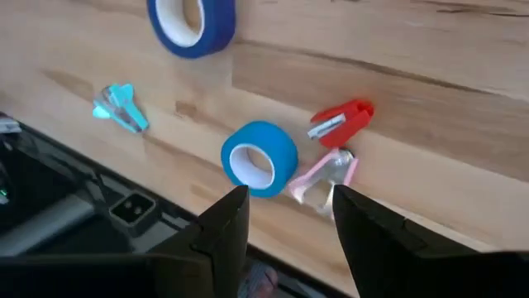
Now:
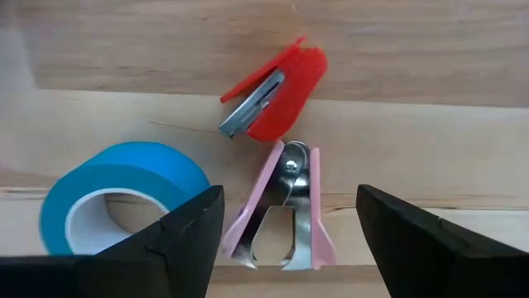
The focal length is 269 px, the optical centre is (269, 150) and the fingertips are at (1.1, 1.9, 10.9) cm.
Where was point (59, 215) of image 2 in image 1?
[228, 152]
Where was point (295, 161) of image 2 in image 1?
[342, 160]
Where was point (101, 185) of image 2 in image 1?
[246, 142]
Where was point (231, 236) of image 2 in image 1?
[296, 183]
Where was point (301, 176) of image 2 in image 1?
[343, 168]
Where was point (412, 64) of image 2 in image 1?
[436, 128]
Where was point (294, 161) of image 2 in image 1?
[342, 160]
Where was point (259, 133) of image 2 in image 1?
[325, 142]
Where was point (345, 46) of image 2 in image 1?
[394, 106]
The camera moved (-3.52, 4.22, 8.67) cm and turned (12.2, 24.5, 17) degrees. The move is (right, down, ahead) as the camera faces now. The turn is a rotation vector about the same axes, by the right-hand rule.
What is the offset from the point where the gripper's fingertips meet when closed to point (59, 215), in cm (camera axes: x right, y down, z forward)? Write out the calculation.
Match in image 1: (228, 152)
Lens distortion: too large to triangulate
Depth ≈ 10.7 cm
Right of the camera = (x − centre x) × depth / focal length = (59 − 269) × 10.7 / 269 = -8.4 cm
Down from the camera = (y − centre y) × depth / focal length = (215 − 150) × 10.7 / 269 = 2.6 cm
Offset = (right, down, depth) − fingertips = (-8.4, 2.6, 10.7) − (1.1, 1.9, 10.9) = (-9.5, 0.7, -0.2) cm
Would closing now pinch that exact spot? no
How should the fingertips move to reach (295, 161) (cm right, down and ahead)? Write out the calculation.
Match in image 1: (342, 160)
Lens distortion: small
Without the rotation = (342, 160) rotated by (-12.2, -24.5, -17) degrees = (235, 213)
Shift in x = 235 − 295 = -60 px
Pixels from centre = 235 − 269 = -34 px
Depth = (focal length × move right − pixels from centre × move ahead) / shift = (269 × (-3.52) − (-34) × 8.67) / (-60) = (-946.88 − (-294.78)) / (-60) = -652.1 / (-60) = 10.9 cm
Right of the camera = (x − centre x) × depth / focal length = (295 − 269) × 10.9 / 269 = 1.1 cm
Down from the camera = (y − centre y) × depth / focal length = (161 − 150) × 10.9 / 269 = 0.4 cm
Offset = (right, down, depth) − fingertips = (1.1, 0.4, 10.9) − (1.1, 1.9, 10.9) = (0.0, -1.5, 0.0) cm
Would closing now pinch that exact spot? maybe
